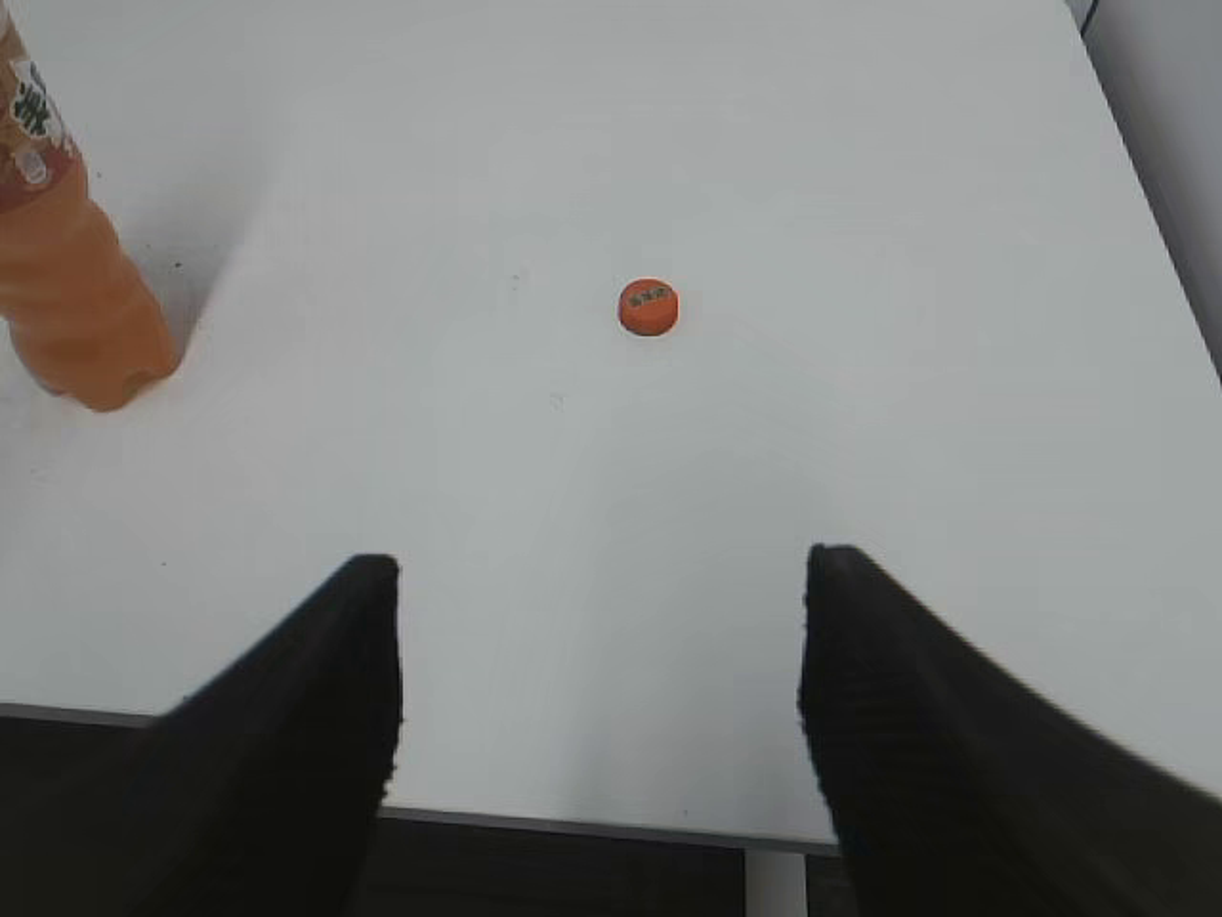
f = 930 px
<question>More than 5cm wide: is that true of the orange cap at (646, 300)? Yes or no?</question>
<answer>No</answer>
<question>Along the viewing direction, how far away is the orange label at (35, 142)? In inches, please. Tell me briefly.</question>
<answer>The orange label at (35, 142) appears at a camera distance of 13.2in.</answer>
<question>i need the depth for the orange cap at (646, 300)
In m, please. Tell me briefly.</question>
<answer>From where the picture was taken, the orange cap at (646, 300) is about 0.451m away.</answer>
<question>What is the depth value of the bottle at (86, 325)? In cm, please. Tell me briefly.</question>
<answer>The bottle at (86, 325) lies at roughly 38.9cm from the camera.</answer>
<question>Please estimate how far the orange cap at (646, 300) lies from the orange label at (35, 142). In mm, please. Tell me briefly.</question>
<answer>Straight-line distance, the orange cap at (646, 300) to the orange label at (35, 142): 253mm.</answer>
